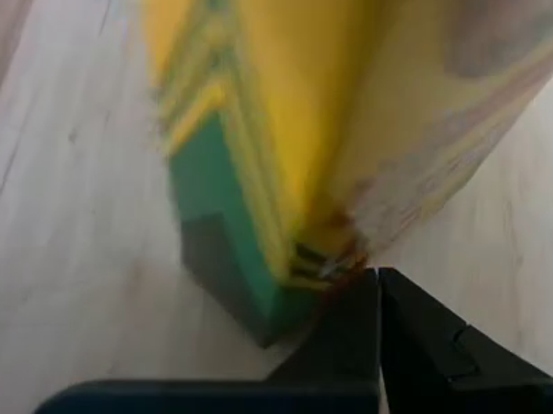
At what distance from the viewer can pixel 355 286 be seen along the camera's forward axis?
0.093m

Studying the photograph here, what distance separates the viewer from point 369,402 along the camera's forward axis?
0.113 feet

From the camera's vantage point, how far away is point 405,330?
0.074 m

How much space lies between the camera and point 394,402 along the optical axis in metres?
0.084

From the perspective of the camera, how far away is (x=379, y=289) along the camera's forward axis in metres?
0.092

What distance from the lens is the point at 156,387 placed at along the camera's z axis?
0.037m

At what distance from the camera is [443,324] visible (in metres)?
0.072

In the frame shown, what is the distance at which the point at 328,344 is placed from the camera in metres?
0.067
